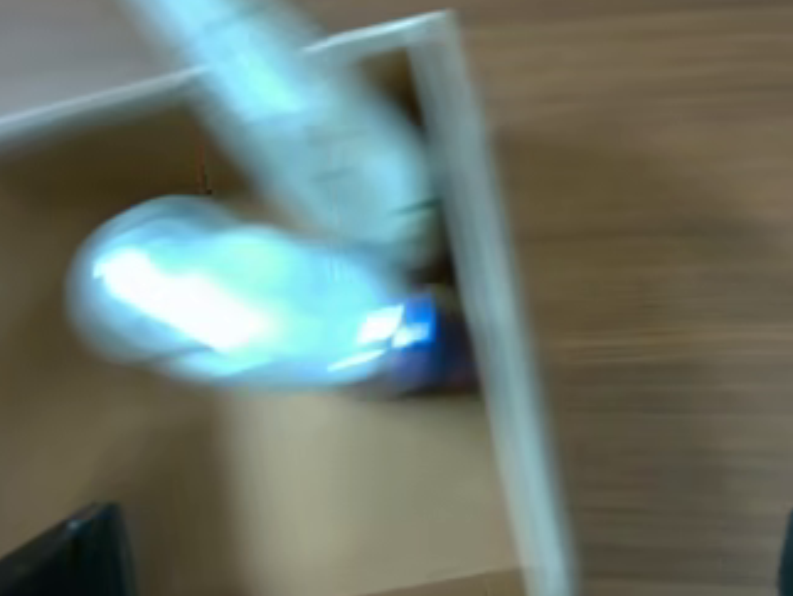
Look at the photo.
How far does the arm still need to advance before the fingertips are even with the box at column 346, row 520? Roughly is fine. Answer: 7 in.
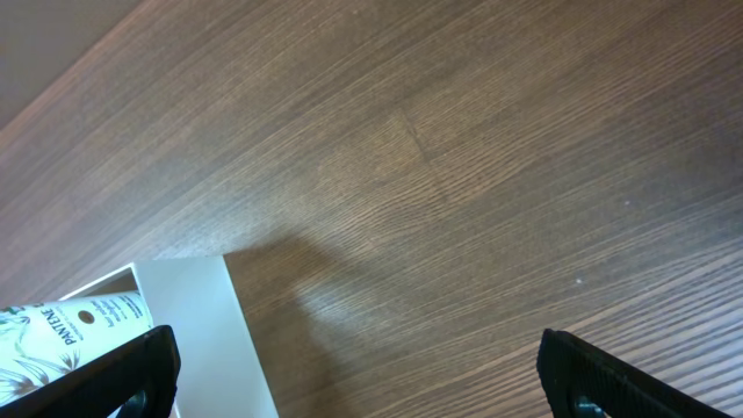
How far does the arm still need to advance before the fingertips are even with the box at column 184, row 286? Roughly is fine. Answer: 7 in.
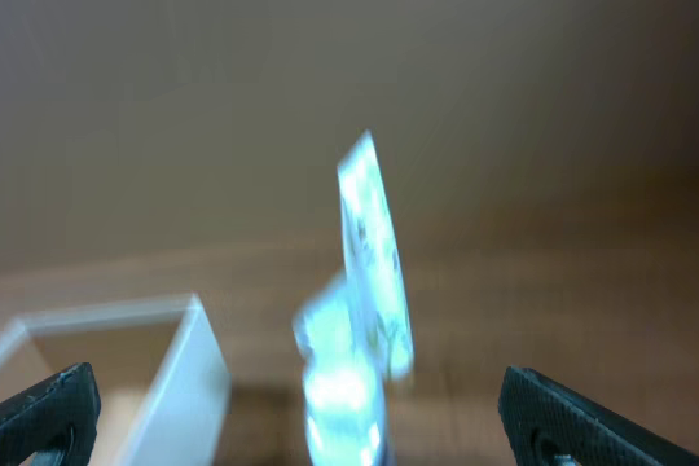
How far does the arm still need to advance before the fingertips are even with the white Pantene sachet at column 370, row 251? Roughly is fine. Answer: 7 in.
